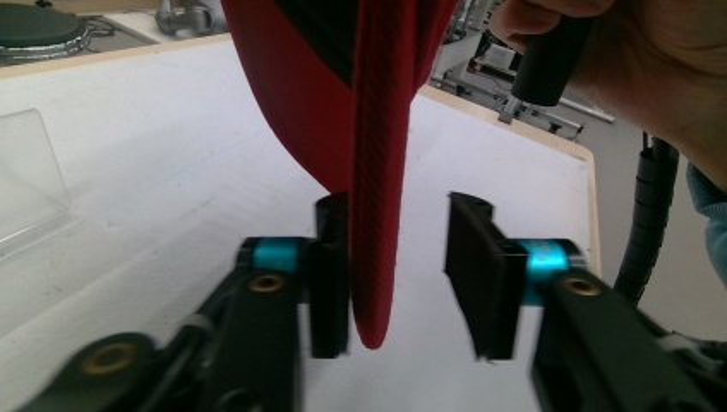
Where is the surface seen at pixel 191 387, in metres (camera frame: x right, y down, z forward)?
(-0.029, 0.030, 0.062)

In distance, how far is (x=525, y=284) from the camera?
0.09 metres

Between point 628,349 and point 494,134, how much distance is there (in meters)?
0.43

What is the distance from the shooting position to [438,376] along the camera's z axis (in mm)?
193

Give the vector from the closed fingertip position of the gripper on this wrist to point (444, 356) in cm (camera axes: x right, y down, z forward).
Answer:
(3.5, 7.5, 9.0)

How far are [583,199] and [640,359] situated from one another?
1.195ft

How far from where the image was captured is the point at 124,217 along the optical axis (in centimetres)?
23.1

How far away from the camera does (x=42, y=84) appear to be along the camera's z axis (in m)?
0.33

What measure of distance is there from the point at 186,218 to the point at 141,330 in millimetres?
82

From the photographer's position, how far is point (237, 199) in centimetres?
26.6

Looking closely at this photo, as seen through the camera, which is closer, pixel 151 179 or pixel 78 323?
pixel 78 323

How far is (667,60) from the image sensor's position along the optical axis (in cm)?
15.3

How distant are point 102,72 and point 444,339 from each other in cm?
40.6

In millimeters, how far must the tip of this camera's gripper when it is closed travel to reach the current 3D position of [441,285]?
143

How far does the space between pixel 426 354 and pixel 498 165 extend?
258mm

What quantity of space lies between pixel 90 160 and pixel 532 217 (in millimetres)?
357

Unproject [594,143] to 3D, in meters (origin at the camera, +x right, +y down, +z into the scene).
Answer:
(1.497, -0.408, 2.402)

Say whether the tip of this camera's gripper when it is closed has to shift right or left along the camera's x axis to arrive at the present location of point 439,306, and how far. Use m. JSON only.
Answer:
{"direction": "right", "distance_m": 0.037}

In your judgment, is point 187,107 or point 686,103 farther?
point 187,107

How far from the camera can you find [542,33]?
0.16 metres

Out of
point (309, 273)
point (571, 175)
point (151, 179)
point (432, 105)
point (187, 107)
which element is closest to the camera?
point (309, 273)

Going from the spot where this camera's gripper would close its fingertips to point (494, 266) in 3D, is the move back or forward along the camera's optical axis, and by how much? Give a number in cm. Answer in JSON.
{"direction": "back", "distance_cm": 2.6}

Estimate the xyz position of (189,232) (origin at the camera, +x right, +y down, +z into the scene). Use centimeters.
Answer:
(-10.9, 1.7, 23.2)

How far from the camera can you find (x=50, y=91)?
32.5 centimetres

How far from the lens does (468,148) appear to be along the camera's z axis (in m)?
0.42

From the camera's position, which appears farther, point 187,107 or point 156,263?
point 187,107

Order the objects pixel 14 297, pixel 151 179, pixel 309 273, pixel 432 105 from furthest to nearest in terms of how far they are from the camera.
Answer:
pixel 432 105 > pixel 151 179 > pixel 14 297 > pixel 309 273
